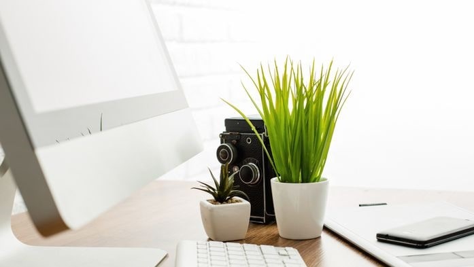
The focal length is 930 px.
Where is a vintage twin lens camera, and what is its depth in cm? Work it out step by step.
Location: (249, 165)
Opposite edges: (234, 117), (266, 222)
Apparent size = sqrt((266 - 234)**2 + (222 - 117)**2) = 110 px
Physical size ~ 14.5 cm
Depth = focal length * physical size / apparent size = 930 * 14.5 / 110 = 122.6 cm
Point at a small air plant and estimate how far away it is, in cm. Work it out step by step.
Location: (222, 187)
Opposite edges: (198, 181), (248, 198)
Apparent size = sqrt((248 - 198)**2 + (198 - 181)**2) = 53 px
Physical size ~ 6.6 cm
Depth = focal length * physical size / apparent size = 930 * 6.6 / 53 = 115.8 cm
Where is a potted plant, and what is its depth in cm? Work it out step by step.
Location: (299, 139)
Opposite edges: (299, 63), (299, 238)
Apparent size = 238 - 63 = 175 px
Physical size ~ 21.8 cm
Depth = focal length * physical size / apparent size = 930 * 21.8 / 175 = 115.9 cm
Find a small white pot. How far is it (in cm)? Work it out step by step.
Location: (299, 208)
Opposite edges: (298, 183), (302, 238)
Apparent size = sqrt((302 - 298)**2 + (238 - 183)**2) = 55 px
Physical size ~ 6.8 cm
Depth = focal length * physical size / apparent size = 930 * 6.8 / 55 = 115.0 cm
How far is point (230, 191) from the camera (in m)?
1.158
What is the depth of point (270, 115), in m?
1.167
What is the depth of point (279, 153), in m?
1.162
